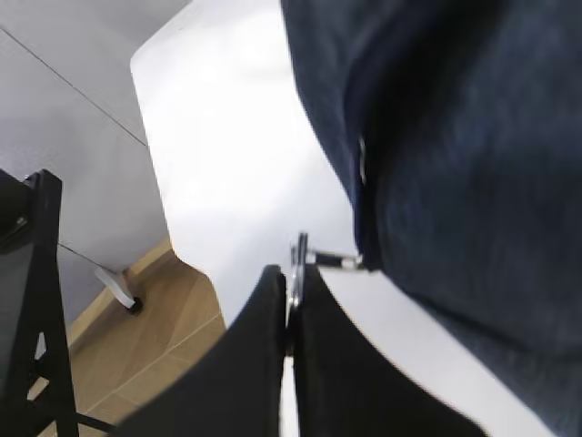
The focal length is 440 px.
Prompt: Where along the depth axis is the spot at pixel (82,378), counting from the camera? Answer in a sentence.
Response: Looking through the camera, the spot at pixel (82,378) is about 1.503 m away.

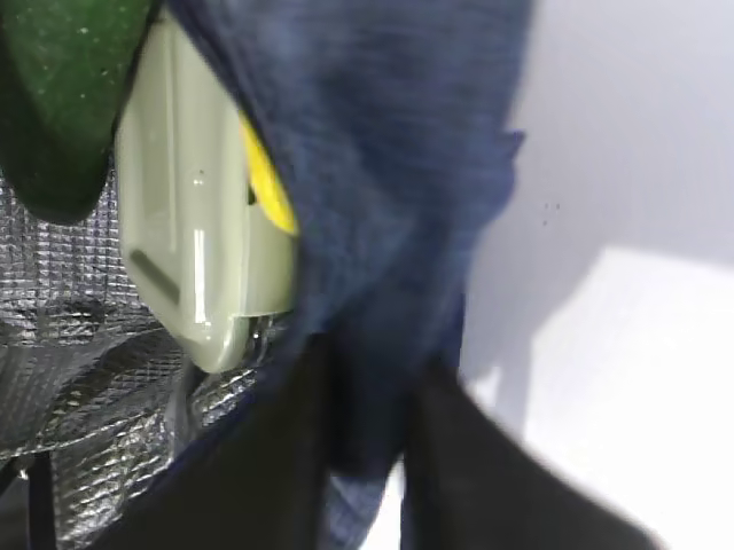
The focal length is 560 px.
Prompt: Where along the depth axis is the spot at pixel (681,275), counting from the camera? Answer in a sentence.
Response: Looking through the camera, the spot at pixel (681,275) is about 0.121 m away.

